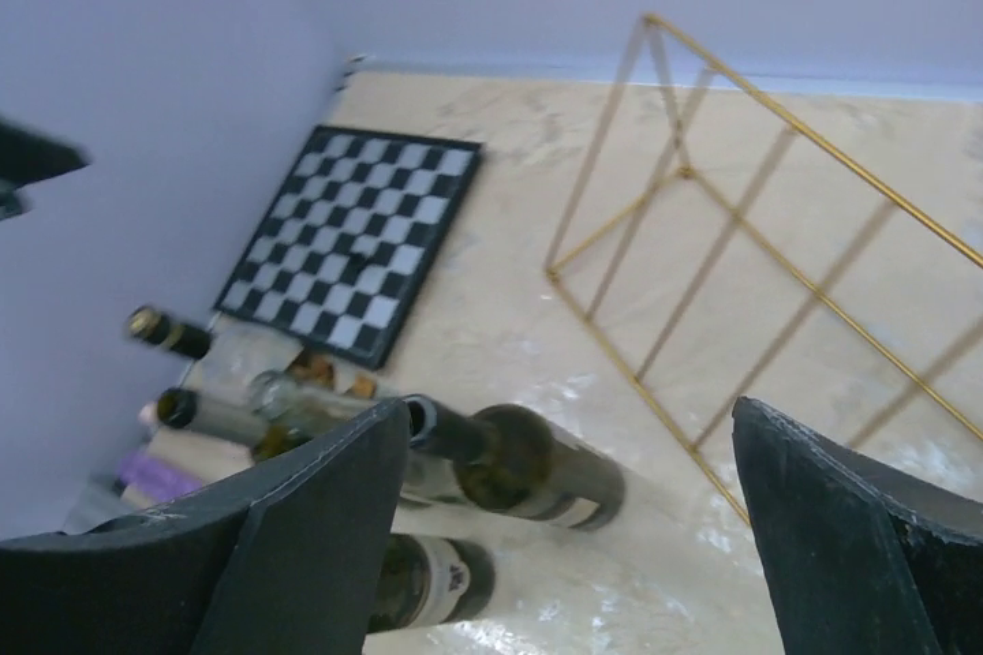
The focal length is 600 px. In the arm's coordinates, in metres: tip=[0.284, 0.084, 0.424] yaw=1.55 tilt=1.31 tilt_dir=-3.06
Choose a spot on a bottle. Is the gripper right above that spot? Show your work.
Bottle: at (531, 476)
Where the gripper would land: (743, 581)
Gap right in the picture ≈ -0.108 m
Gap up in the picture ≈ 0.052 m
Picture right, in the arm's axes = (cos(yaw), sin(yaw)) = (cos(1.55), sin(1.55)) = (0.021, 1.000)
Picture up, in the arm's axes = (-sin(yaw), cos(yaw)) = (-1.000, 0.021)
Move = gap right · picture right + gap up · picture up = -0.108 · (0.021, 1.000) + 0.052 · (-1.000, 0.021) = (-0.054, -0.107) m
New position = tip + move = (0.284, 0.084) + (-0.054, -0.107) = (0.230, -0.023) m
Length of the move = √((-0.054)² + (-0.107)²) = 0.120 m
Lined up (within 0.02 m)? 0.120 ≥ 0.02, so no
